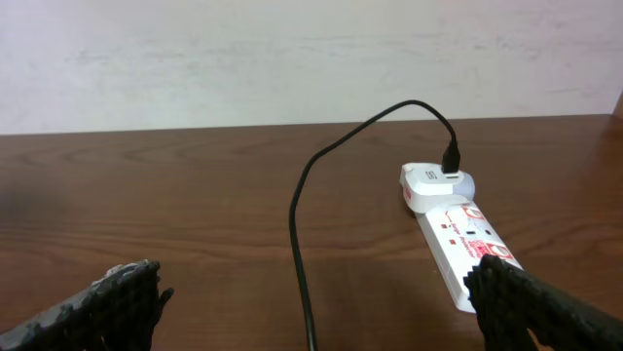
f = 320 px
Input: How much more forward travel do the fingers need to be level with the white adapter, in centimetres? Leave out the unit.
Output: 17.5
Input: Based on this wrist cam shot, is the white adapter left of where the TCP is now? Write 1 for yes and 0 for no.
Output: 0
